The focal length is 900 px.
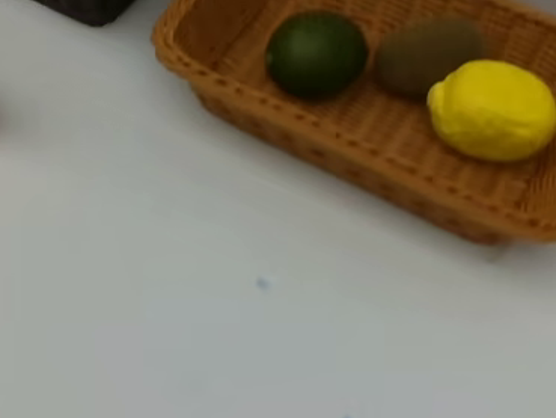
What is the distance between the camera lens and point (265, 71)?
2.183 feet

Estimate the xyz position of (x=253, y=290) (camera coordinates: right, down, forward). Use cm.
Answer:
(-1.5, 5.1, 56.3)

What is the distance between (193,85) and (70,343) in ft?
0.581

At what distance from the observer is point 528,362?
58.0 centimetres

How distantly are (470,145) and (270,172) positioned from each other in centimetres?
13.4

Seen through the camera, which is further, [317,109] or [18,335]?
[317,109]

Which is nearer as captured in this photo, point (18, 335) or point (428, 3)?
point (18, 335)

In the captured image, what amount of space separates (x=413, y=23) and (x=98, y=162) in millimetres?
247

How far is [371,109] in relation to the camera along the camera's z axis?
66.0cm

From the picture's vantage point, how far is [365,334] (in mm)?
565

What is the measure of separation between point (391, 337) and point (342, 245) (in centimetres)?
6.9

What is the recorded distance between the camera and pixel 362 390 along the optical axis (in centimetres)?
54.3

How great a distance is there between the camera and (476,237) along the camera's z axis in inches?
23.37

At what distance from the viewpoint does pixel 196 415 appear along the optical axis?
0.510 meters

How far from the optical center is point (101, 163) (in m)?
0.590

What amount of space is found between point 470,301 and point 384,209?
83mm

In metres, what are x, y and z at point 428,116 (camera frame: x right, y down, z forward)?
(0.109, -0.067, 0.666)

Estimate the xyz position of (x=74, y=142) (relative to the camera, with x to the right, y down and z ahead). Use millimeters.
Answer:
(-134, -44, 593)

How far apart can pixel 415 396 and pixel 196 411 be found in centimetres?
13.3

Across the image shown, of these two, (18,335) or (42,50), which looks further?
(42,50)

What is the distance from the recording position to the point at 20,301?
1.718ft
